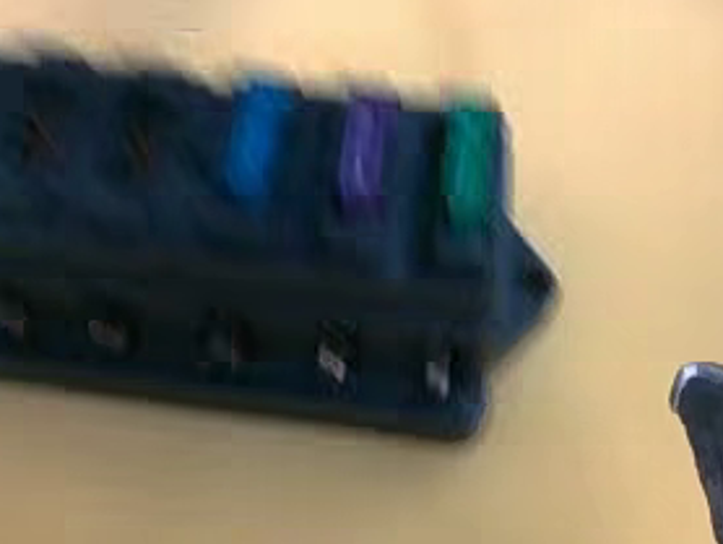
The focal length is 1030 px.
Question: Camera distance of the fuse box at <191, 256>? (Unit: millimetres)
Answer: 149 mm

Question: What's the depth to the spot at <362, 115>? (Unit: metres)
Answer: 0.159 m

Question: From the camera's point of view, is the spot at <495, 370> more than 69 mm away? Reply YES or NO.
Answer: YES

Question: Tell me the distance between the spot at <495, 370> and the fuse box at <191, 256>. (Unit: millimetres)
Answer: 53 mm

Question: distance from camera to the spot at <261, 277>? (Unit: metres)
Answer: 0.149 m

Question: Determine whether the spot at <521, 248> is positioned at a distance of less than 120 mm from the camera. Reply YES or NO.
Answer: NO

